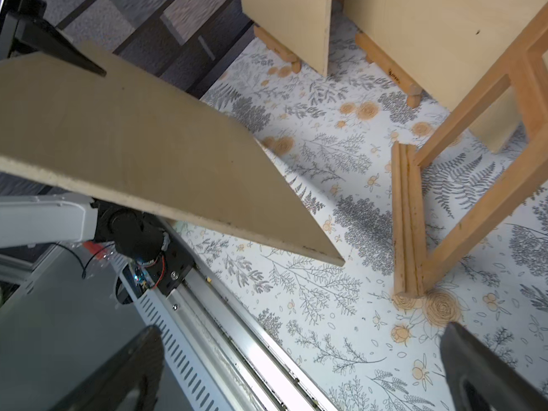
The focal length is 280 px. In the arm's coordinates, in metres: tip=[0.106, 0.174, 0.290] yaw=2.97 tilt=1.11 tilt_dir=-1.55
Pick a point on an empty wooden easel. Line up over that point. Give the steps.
Empty wooden easel: pixel (536, 98)
Where the gripper would land: (392, 376)
Offset right in the image ≈ 0.141 m
Offset up in the image ≈ 0.138 m
Image right, in the arm's axes = (cos(yaw), sin(yaw)) = (cos(2.97), sin(2.97)) = (-0.985, 0.171)
Image up, in the arm's axes = (-sin(yaw), cos(yaw)) = (-0.171, -0.985)
Move = offset right × image right + offset up × image up = 0.141 × (-0.985, 0.171) + 0.138 × (-0.171, -0.985) = (-0.162, -0.112) m
Goal = tip + move = (0.106, 0.174) + (-0.162, -0.112) = (-0.056, 0.062) m
Distance to move = √((-0.162)² + (-0.112)²) = 0.197 m
Lined up already (within 0.02 m)? 0.197 ≥ 0.02, so no
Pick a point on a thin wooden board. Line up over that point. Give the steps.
Thin wooden board: pixel (110, 152)
Where the gripper would land: (392, 376)
Offset right in the image ≈ -0.138 m
Offset up in the image ≈ 0.113 m
Image right, in the arm's axes = (cos(yaw), sin(yaw)) = (cos(2.97), sin(2.97)) = (-0.985, 0.171)
Image up, in the arm's axes = (-sin(yaw), cos(yaw)) = (-0.171, -0.985)
Move = offset right × image right + offset up × image up = -0.138 × (-0.985, 0.171) + 0.113 × (-0.171, -0.985) = (0.117, -0.135) m
Goal = tip + move = (0.106, 0.174) + (0.117, -0.135) = (0.223, 0.039) m
Distance to move = √(0.117² + (-0.135)²) = 0.179 m
Lined up already (within 0.02 m)? 0.179 ≥ 0.02, so no
